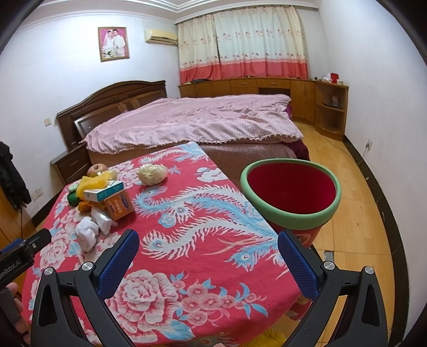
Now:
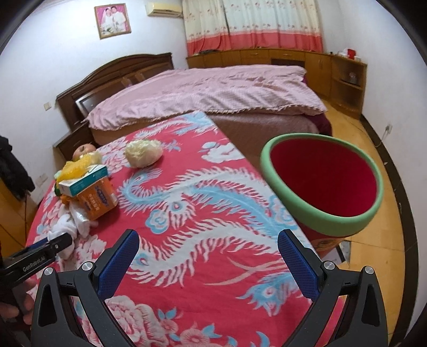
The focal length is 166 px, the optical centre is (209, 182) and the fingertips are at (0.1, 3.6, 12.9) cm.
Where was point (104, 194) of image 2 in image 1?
[126, 200]
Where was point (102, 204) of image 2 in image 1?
[124, 208]
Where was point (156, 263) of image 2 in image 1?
[168, 245]
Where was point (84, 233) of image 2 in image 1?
[106, 231]
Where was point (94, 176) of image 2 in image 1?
[114, 189]
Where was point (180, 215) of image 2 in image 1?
[184, 215]
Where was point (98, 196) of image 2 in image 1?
[122, 201]
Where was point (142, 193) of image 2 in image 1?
[154, 202]
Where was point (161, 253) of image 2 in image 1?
[171, 239]
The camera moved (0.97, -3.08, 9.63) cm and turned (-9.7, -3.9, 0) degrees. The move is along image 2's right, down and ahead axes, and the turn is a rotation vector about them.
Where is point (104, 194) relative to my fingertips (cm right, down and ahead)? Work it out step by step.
Match in image 1: (126, 200)
Lens distortion: too large to triangulate
Estimated depth ≈ 19.1 cm
Right of the camera ≈ -14.4 cm
Down from the camera ≈ 1.5 cm
From the fingertips = (right, down, depth) − fingertips = (-14.4, 1.5, 19.1) − (0.1, 3.6, 12.9) = (-14.5, -2.1, 6.2) cm
Between the fingers? no
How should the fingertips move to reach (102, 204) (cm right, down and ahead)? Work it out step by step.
Match in image 1: (124, 208)
Lens distortion: too large to triangulate
Estimated depth ≈ 19.1 cm
Right of the camera ≈ -14.8 cm
Down from the camera ≈ 3.0 cm
From the fingertips = (right, down, depth) − fingertips = (-14.8, 3.0, 19.1) − (0.1, 3.6, 12.9) = (-14.9, -0.6, 6.2) cm
Between the fingers? no
